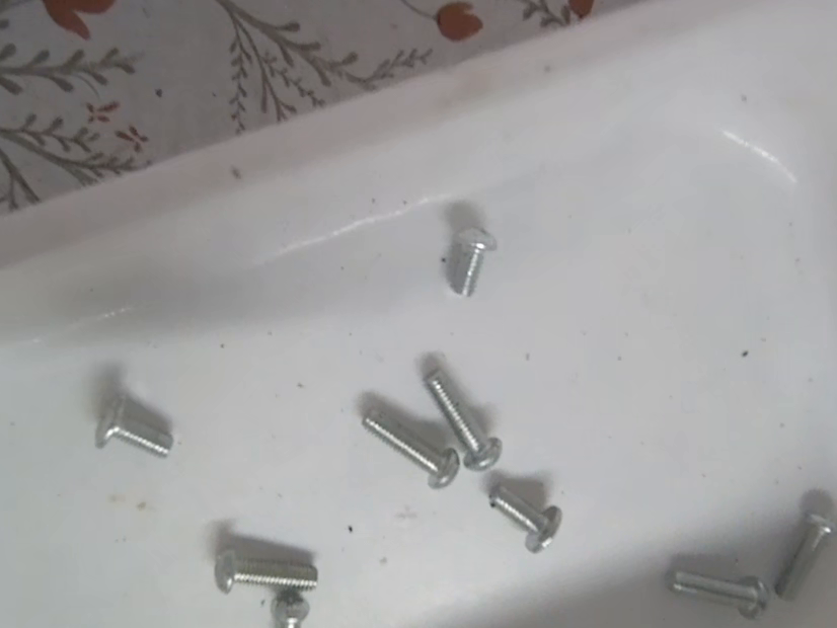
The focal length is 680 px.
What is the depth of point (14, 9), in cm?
13.7
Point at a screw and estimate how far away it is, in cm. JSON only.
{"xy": [484, 446], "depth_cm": 15.7}
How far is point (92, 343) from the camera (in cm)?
14.9
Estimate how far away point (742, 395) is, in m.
0.161
